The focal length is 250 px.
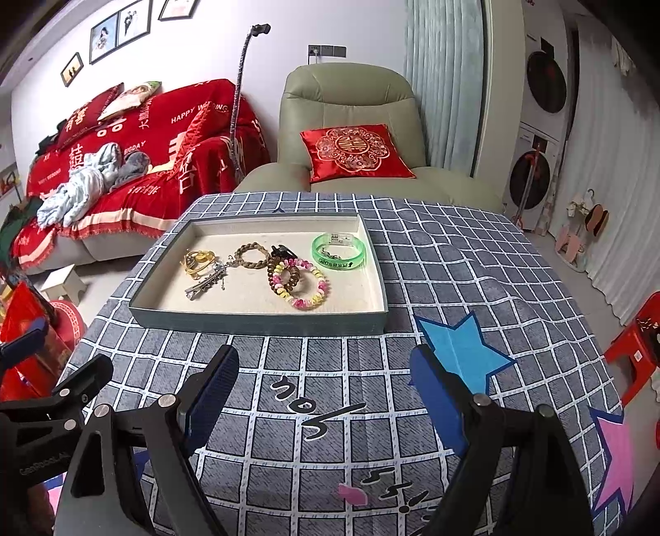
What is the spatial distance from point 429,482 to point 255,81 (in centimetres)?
192.8

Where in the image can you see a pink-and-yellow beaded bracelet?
(307, 291)

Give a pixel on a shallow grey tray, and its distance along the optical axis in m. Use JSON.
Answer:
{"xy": [256, 320], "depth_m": 0.233}

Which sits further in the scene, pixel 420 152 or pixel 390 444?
pixel 420 152

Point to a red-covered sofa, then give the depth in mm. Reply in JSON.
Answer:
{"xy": [136, 136], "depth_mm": 1123}

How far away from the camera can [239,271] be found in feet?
1.067

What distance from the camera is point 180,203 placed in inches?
33.20

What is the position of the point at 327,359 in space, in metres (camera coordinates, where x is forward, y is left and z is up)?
(0.233, -0.004, -0.074)

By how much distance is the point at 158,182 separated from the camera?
3.089ft

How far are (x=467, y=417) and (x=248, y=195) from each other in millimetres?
571

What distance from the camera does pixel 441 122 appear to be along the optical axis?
40.60 inches

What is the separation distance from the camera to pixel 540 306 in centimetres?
27.6

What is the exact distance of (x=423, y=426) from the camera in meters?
0.177

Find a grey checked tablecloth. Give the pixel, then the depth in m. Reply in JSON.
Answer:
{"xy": [454, 264], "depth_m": 0.345}

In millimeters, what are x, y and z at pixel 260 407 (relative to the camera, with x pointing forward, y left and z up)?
(193, 54, -107)

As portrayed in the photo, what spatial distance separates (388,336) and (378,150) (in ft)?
3.030

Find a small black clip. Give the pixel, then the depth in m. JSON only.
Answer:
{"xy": [283, 250], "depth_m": 0.328}

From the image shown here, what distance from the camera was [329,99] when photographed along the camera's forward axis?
3.474ft

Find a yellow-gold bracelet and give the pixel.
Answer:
(198, 261)

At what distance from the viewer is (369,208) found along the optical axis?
484mm

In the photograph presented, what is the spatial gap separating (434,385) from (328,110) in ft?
4.400

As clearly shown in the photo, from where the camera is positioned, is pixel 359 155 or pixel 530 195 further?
pixel 530 195

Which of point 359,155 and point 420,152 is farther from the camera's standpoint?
point 420,152
